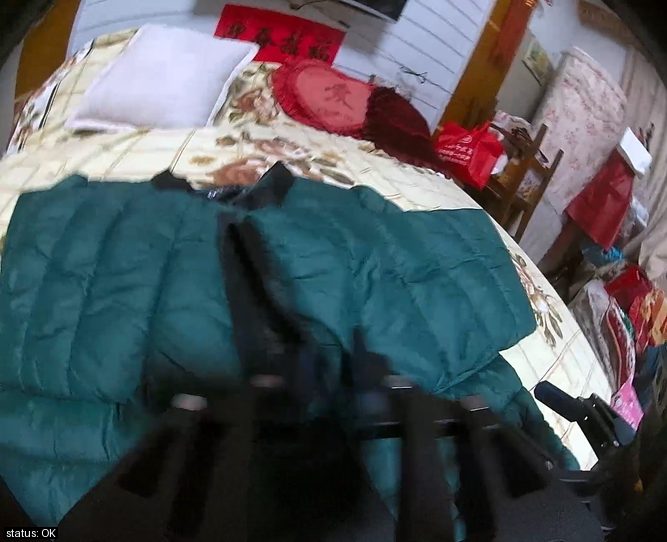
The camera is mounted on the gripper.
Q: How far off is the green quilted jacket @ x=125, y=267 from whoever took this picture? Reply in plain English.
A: Depth: 11.5 cm.
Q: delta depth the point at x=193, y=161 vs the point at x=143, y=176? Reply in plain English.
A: by 6.4 cm
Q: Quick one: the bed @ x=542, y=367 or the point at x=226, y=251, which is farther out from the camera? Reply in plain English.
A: The bed @ x=542, y=367 is the more distant one.
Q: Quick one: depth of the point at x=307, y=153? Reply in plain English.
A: The depth is 48.0 cm.
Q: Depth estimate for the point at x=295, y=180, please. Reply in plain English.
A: It's about 29.9 cm away.
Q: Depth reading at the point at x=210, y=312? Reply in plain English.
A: The camera is 12.6 cm from the point at x=210, y=312.
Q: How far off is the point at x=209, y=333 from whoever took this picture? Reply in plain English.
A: It's 11.8 cm away.
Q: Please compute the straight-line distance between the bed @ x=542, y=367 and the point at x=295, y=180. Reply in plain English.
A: They're about 43.0 cm apart.
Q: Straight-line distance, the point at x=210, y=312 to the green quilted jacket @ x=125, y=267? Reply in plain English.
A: Approximately 6.2 cm.
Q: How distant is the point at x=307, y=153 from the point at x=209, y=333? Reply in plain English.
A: ~45.4 cm
